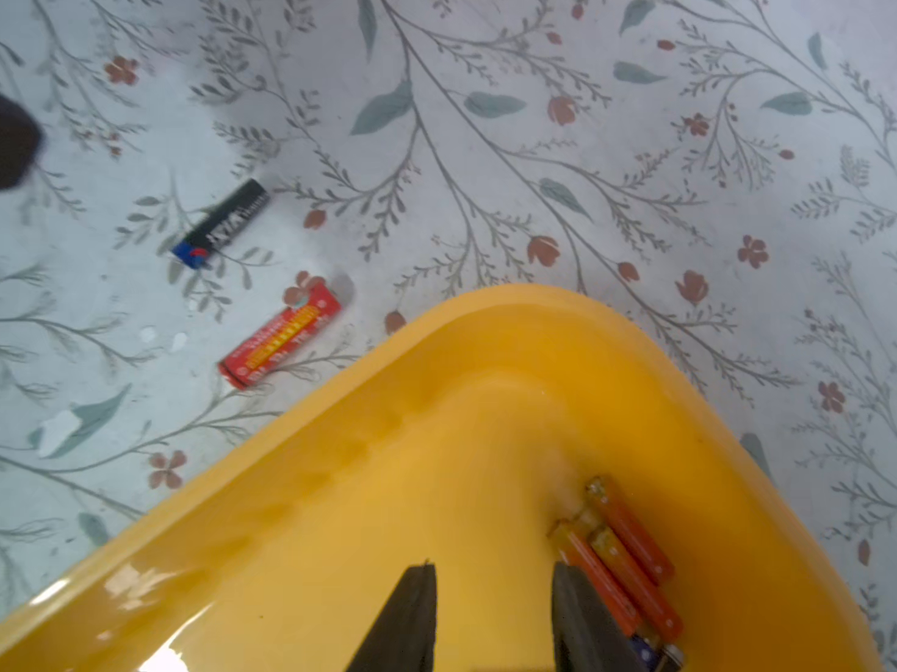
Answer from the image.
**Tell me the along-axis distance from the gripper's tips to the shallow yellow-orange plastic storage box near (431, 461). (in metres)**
0.065 meters.

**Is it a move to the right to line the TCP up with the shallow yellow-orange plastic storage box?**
No.

